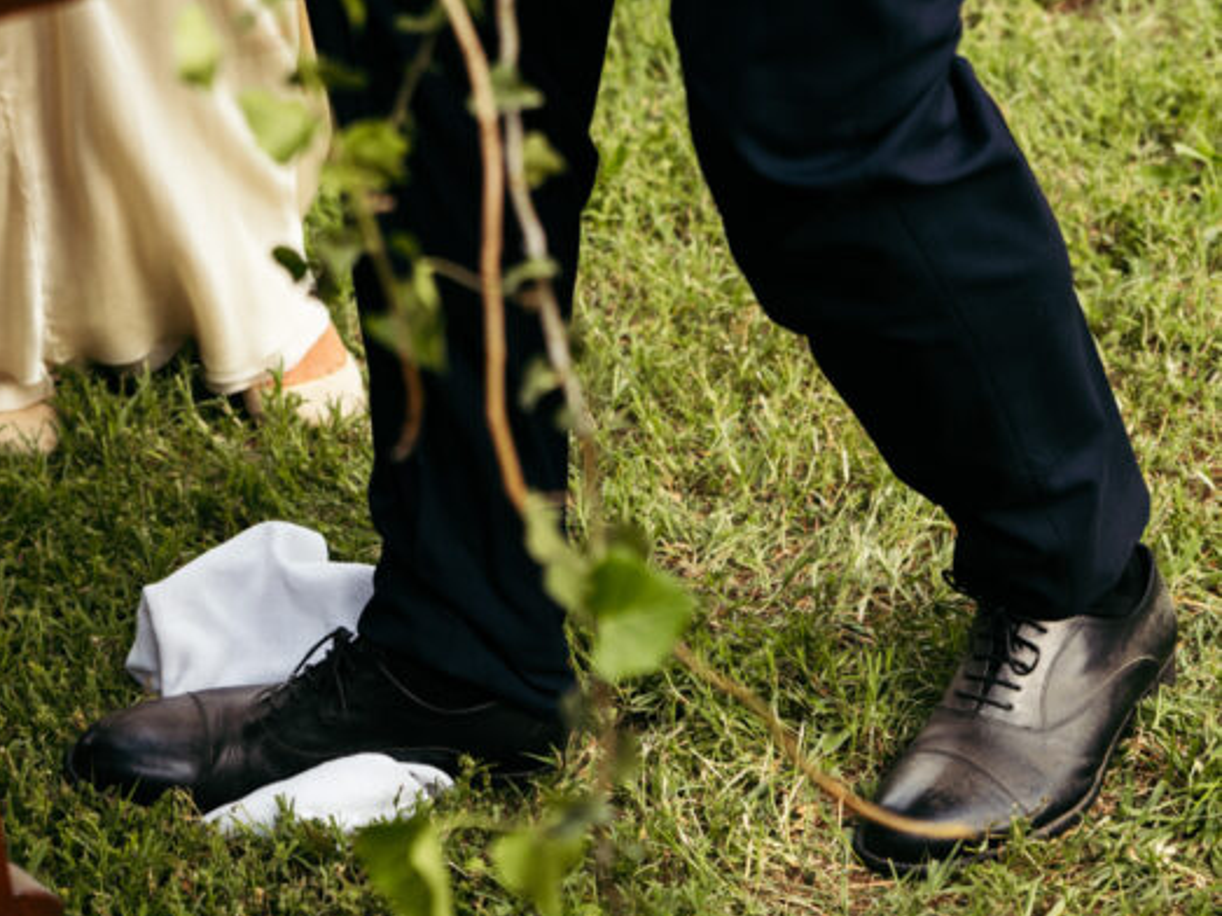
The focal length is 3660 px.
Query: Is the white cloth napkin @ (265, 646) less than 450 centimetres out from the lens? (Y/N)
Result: Y
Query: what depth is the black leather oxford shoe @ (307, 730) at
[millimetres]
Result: I'd estimate 2133 millimetres.
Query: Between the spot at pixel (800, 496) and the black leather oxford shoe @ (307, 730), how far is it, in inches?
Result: 15.9 inches
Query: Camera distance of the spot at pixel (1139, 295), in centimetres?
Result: I'd say 250.5 centimetres.
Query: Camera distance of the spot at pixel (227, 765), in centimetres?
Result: I'd estimate 213.2 centimetres.
